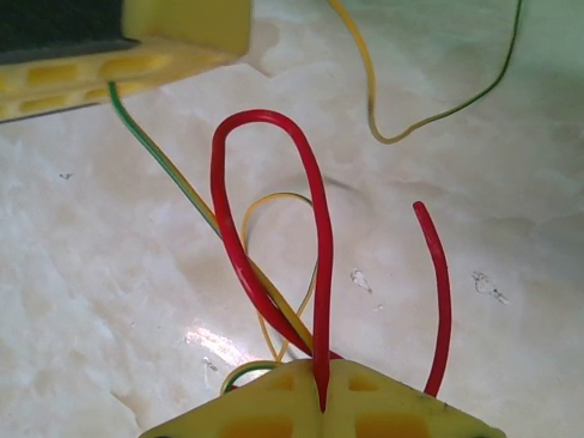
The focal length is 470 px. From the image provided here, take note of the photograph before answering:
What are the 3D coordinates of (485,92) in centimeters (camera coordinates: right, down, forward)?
(7.9, -5.2, 18.7)

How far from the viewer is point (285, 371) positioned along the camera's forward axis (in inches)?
3.37

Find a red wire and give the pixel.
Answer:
[321, 229]

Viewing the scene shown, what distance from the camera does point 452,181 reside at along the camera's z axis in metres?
0.19

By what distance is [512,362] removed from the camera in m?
0.18

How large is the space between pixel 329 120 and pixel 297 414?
161 mm

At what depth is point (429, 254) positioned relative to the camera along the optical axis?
7.58 inches

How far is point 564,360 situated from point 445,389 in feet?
0.15

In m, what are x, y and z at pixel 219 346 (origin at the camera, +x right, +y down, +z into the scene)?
(-0.034, 0.061, 0.229)

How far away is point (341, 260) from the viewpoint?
0.680ft

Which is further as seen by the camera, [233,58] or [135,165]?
[135,165]

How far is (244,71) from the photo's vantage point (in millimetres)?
232

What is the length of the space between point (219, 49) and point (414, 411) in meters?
0.07

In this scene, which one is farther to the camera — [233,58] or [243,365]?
[243,365]

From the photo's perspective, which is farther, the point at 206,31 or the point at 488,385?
the point at 488,385

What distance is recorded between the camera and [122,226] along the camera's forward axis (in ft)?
0.84

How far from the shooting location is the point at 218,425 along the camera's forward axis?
0.230 feet

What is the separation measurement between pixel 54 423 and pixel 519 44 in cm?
29.9
